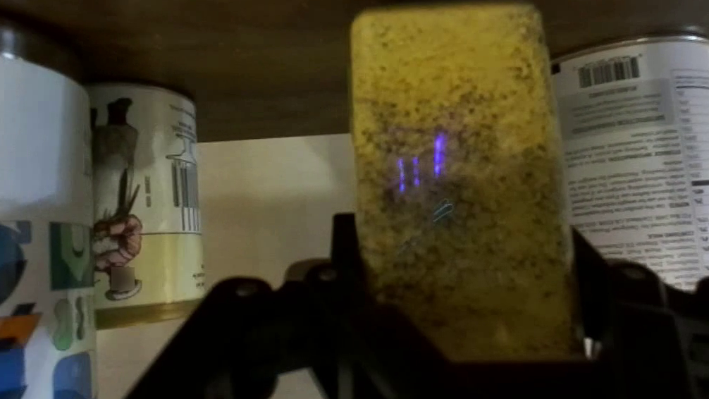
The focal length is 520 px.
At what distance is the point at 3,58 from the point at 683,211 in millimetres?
249

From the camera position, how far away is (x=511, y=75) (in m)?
0.136

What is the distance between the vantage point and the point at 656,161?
0.211m

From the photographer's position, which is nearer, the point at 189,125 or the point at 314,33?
the point at 314,33

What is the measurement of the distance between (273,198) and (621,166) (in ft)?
0.980

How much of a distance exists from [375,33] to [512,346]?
8.9cm

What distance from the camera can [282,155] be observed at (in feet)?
1.490

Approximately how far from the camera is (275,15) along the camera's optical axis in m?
0.175

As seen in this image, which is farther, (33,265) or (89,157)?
(89,157)

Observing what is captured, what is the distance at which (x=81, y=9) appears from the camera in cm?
16.0

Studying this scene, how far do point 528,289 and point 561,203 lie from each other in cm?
2.4

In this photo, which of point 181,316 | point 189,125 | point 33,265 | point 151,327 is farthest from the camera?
point 151,327

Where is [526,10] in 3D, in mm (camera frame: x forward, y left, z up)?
(141, -47, 52)

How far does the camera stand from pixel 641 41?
217 millimetres

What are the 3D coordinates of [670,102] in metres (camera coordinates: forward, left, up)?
(0.213, -0.131, 0.040)

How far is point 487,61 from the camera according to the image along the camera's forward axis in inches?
5.40

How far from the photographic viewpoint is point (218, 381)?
8.9cm

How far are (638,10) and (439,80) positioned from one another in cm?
11.0

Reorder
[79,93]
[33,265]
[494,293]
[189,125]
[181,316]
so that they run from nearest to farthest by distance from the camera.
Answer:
[494,293] → [33,265] → [79,93] → [181,316] → [189,125]

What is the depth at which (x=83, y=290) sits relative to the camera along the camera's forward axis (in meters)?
0.173

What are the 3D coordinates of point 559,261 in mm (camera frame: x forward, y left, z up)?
(128, -51, -15)

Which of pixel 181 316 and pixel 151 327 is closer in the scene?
pixel 181 316

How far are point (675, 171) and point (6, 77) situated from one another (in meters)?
0.243
